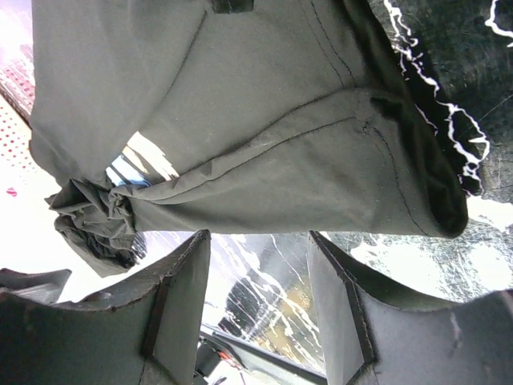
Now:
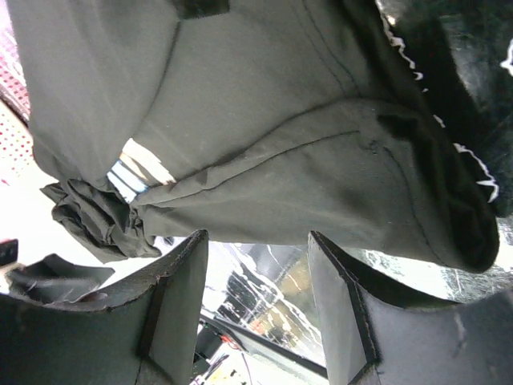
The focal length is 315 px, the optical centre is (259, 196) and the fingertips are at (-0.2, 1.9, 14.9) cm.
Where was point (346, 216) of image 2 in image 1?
[339, 199]
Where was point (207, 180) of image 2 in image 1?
[211, 171]
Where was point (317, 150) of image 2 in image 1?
[317, 137]
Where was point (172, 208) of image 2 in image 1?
[174, 204]
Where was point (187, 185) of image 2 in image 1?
[191, 178]
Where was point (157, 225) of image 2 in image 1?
[155, 220]
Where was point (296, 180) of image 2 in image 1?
[296, 166]
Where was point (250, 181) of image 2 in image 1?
[253, 169]
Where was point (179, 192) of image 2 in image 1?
[182, 187]
